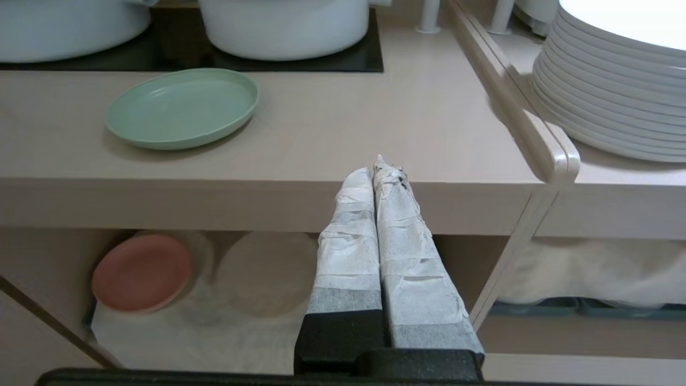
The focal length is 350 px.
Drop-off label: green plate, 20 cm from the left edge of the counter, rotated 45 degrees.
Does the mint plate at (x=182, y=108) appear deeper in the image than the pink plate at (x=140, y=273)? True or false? false
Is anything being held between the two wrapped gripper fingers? No, the fingers are closed together with nothing between them.
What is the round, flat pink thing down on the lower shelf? It looks like a pink plate.
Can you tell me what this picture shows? A gripper with wrapped fingers reaches toward a pale counter with a green plate, white pots on a dark surface and a stack of white plates, with a pink plate on the shelf below.
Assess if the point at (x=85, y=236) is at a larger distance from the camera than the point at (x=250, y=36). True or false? true
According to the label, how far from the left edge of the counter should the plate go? 20 cm
